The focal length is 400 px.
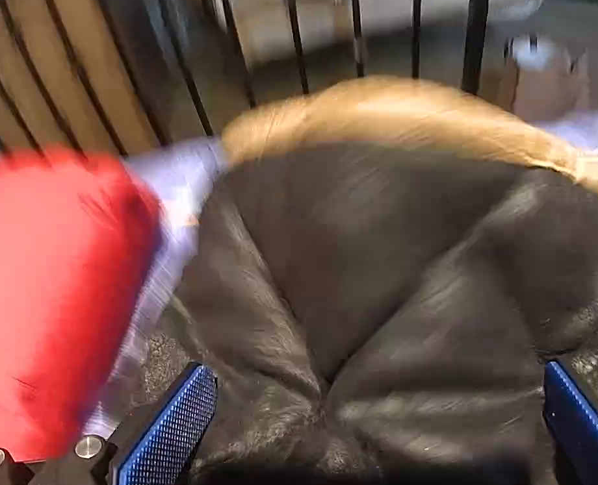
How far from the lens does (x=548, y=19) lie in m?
1.374

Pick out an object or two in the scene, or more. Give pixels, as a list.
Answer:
- black jacket (477,276)

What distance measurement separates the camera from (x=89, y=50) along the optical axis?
2.151 ft

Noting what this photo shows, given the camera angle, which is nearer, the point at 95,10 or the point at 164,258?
the point at 164,258

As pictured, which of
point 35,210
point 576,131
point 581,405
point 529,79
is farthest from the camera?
point 529,79

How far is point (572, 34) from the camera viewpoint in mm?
1279

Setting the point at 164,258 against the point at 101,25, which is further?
the point at 101,25

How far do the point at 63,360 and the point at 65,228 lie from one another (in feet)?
0.254

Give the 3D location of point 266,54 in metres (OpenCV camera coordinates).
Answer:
(-0.112, -0.545, 1.077)

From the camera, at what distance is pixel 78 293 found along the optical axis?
0.716 ft

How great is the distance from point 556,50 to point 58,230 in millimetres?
1117

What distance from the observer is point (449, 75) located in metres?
1.173

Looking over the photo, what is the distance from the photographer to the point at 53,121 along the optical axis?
754 millimetres

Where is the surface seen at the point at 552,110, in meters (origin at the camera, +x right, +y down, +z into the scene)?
(0.636, -0.348, 0.835)

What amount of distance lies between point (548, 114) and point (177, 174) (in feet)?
3.074

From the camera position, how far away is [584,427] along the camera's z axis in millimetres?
65

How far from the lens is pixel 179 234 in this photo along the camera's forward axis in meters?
0.292

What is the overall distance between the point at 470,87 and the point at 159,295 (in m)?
0.755
